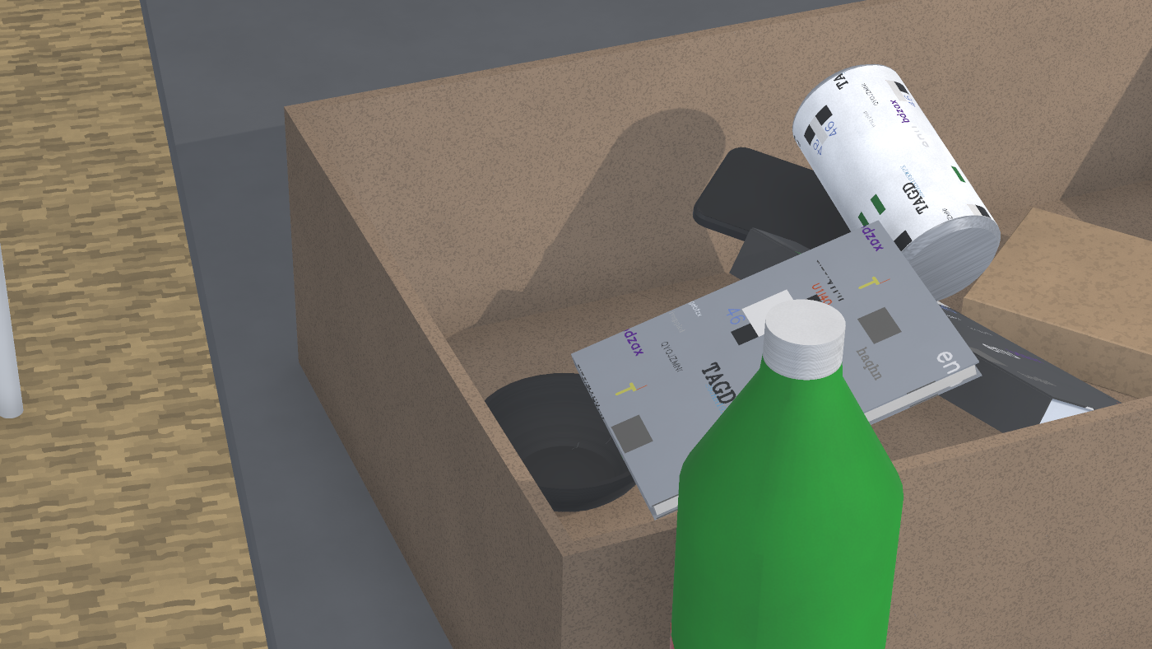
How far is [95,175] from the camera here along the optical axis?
127.05 inches

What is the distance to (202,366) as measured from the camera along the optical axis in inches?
113.42

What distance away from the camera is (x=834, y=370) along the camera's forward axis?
2.995 feet

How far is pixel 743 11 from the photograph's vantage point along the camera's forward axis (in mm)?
1781

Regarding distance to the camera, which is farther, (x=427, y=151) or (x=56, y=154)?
(x=56, y=154)

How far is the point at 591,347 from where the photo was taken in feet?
4.08

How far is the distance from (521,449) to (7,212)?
195.9 centimetres

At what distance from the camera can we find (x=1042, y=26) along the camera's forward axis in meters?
1.49

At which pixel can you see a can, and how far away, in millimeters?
(896,175), 1265 millimeters

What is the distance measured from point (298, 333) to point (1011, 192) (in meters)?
0.47

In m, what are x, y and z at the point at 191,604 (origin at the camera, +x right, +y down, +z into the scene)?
(-0.400, 0.291, 2.538)

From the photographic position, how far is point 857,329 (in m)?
1.20

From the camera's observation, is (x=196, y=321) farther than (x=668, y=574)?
Yes

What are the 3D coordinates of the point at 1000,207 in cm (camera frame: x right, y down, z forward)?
(27.0, -7.5, 155.4)

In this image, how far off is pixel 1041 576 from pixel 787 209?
298 millimetres

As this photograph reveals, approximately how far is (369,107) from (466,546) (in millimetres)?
290

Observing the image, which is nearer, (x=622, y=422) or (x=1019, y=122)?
(x=622, y=422)

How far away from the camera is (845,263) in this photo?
123.8cm
